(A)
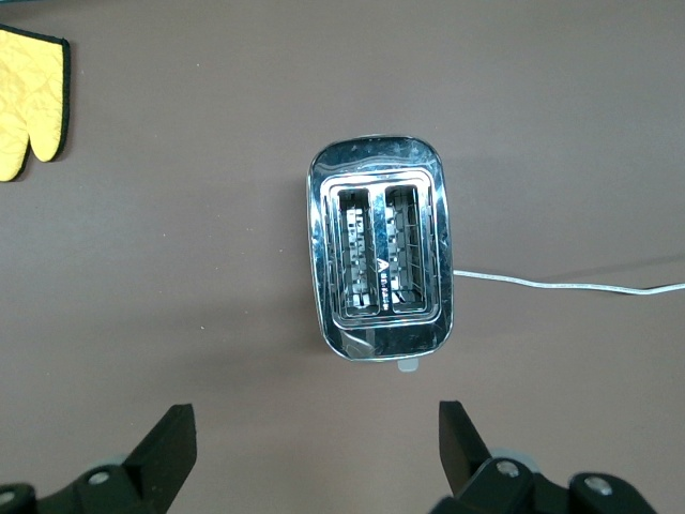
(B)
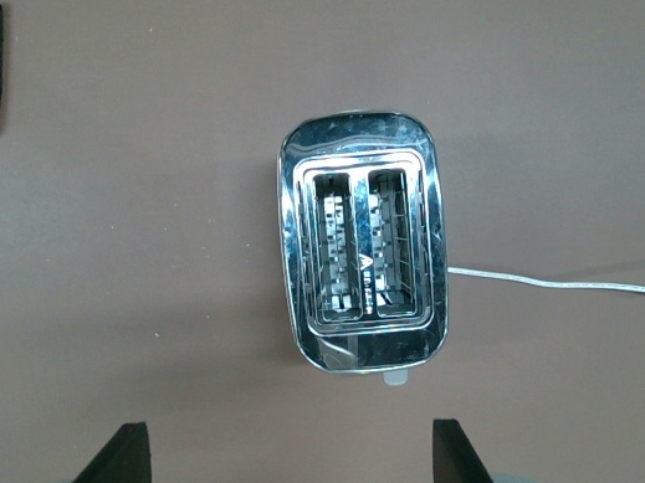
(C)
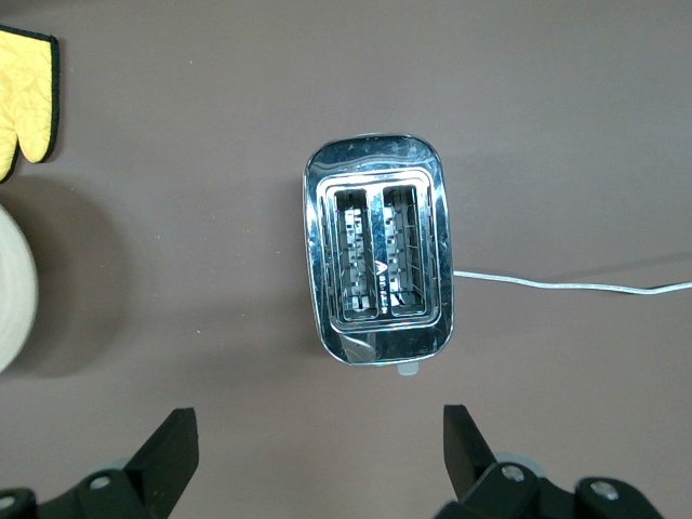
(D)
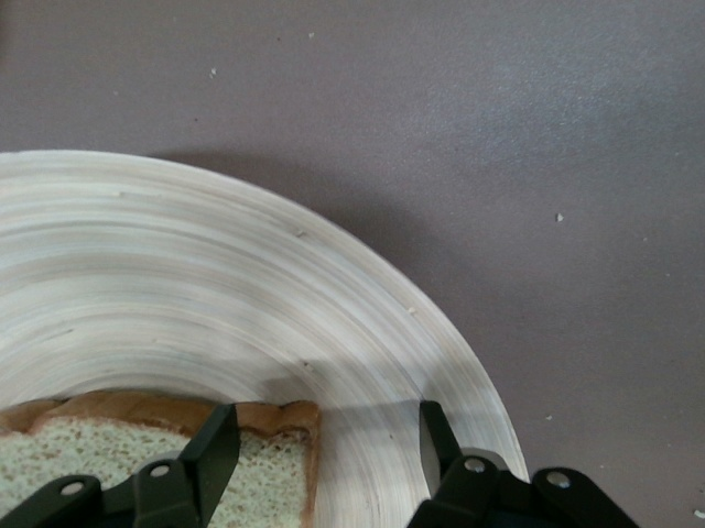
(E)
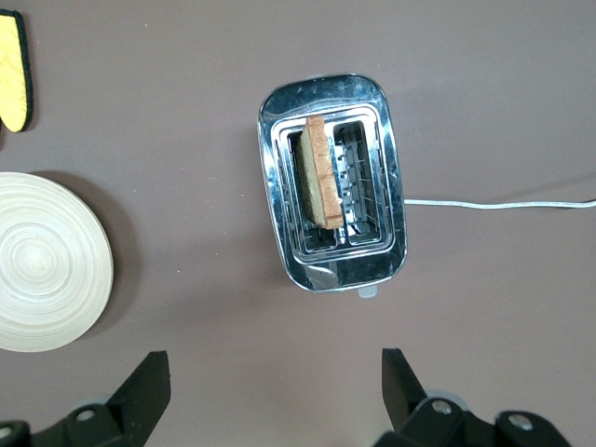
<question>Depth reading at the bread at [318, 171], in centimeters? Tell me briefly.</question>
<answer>Roughly 32.8 centimetres.</answer>
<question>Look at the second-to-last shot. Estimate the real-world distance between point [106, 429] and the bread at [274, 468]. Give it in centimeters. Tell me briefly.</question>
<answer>Around 6.5 centimetres, point to point.</answer>
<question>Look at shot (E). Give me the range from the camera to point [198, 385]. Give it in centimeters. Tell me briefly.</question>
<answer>Around 64.6 centimetres.</answer>
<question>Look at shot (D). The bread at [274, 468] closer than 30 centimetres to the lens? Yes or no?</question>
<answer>Yes</answer>
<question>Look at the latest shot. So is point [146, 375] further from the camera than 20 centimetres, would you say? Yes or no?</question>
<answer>No</answer>
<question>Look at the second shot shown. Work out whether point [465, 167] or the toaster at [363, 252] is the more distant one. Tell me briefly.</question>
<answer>Point [465, 167], I'd say.</answer>
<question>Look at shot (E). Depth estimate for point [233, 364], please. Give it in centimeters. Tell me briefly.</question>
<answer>Estimated at 63.9 centimetres.</answer>
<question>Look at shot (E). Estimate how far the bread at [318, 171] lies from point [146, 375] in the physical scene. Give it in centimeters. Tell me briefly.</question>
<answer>About 23.6 centimetres.</answer>
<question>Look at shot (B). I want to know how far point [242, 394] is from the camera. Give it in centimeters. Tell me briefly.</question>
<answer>About 64.4 centimetres from the camera.</answer>
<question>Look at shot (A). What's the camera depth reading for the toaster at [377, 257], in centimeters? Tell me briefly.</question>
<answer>45.8 centimetres or so.</answer>
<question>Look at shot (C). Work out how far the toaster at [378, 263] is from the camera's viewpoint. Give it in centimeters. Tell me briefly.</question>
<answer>Maybe 45.1 centimetres.</answer>
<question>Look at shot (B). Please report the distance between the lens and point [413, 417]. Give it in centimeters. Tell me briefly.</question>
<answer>64.2 centimetres, roughly.</answer>
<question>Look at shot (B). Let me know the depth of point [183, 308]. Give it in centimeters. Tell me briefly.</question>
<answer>Somewhere near 64.0 centimetres.</answer>
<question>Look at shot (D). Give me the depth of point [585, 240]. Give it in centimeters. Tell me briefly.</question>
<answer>It's about 17.0 centimetres away.</answer>
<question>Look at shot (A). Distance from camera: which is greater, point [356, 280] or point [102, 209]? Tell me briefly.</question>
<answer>That's point [102, 209].</answer>
